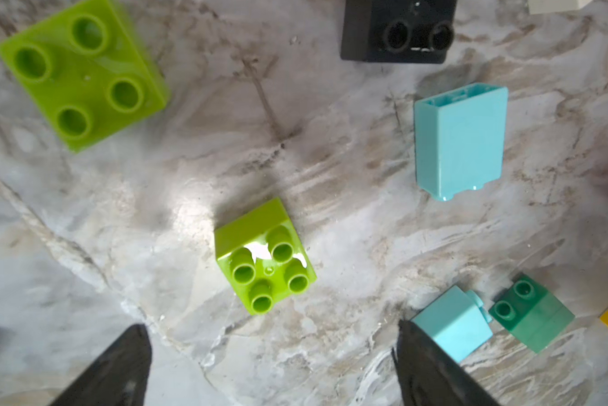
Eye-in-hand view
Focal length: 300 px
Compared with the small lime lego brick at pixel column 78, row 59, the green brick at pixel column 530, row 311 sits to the right in the photo.
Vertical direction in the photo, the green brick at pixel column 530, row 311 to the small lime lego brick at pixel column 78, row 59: up.
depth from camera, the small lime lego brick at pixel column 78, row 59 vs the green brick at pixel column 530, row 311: closer
